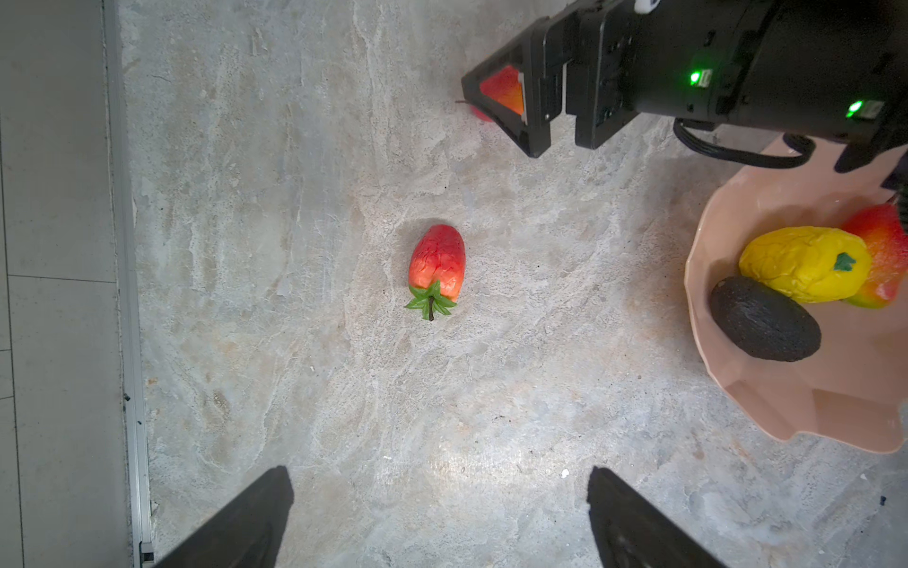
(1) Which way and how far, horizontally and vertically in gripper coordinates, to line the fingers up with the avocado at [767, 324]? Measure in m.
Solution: 0.291 m to the right, then 0.059 m down
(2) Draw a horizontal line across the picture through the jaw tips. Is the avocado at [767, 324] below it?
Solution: no
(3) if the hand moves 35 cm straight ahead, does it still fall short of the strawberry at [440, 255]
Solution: no
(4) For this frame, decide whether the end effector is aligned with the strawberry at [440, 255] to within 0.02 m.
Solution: yes
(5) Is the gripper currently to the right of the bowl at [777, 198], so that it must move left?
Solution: no
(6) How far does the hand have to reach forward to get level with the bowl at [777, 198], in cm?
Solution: about 25.6 cm
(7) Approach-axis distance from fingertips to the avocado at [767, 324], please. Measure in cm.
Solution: about 17.6 cm
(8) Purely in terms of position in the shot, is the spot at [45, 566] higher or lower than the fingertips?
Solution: lower
